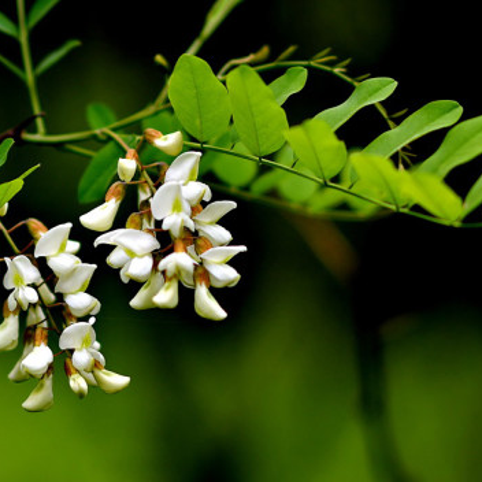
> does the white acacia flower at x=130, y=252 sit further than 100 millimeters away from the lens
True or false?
True
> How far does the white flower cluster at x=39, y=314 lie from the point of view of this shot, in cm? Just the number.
28.1
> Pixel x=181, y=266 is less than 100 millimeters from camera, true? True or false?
False
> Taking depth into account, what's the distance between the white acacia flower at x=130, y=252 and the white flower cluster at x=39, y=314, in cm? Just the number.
4.0
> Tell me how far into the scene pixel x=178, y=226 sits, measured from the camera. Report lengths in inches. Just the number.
10.2
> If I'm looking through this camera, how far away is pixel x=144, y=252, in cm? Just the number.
26.5
